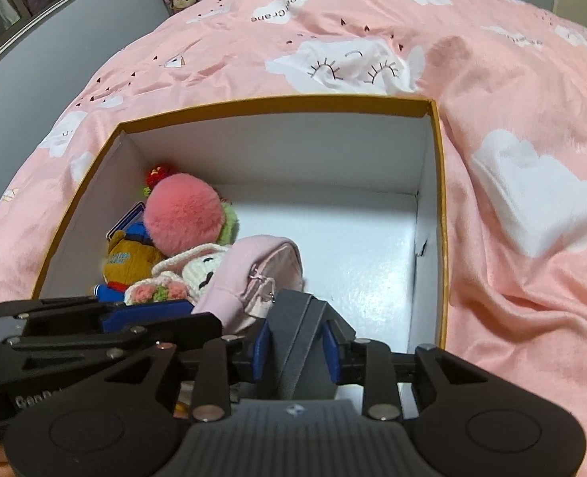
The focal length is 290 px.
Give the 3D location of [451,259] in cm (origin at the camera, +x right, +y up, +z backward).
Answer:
(11.5, -1.4, -19.6)

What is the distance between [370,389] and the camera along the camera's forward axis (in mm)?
66

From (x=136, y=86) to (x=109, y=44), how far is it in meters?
1.330

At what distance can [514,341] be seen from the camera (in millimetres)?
148

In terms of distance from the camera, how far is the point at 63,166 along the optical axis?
0.993ft

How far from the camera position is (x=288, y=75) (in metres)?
0.360

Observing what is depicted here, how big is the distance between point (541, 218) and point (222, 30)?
0.715m

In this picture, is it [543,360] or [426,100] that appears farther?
[426,100]

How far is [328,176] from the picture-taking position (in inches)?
10.97

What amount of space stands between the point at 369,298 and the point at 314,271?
0.171ft

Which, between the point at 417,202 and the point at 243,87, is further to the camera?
the point at 243,87

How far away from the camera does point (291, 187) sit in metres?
0.302

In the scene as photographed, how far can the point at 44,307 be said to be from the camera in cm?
13.0

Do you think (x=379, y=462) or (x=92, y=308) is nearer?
(x=379, y=462)

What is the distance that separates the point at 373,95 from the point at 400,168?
78 millimetres

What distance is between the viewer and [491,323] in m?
0.160

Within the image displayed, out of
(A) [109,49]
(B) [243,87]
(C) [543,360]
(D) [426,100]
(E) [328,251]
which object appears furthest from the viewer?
(A) [109,49]

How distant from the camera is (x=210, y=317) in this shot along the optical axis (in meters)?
0.138

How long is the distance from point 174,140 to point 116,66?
0.612 meters

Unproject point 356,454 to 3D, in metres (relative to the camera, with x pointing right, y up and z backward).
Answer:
(0.011, -0.037, -0.041)

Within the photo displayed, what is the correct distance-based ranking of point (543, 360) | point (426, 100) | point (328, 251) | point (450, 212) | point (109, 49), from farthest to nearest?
point (109, 49)
point (328, 251)
point (450, 212)
point (426, 100)
point (543, 360)

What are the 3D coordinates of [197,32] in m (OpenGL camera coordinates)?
(-0.238, 0.521, -0.592)

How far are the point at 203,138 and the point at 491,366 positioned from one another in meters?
0.294
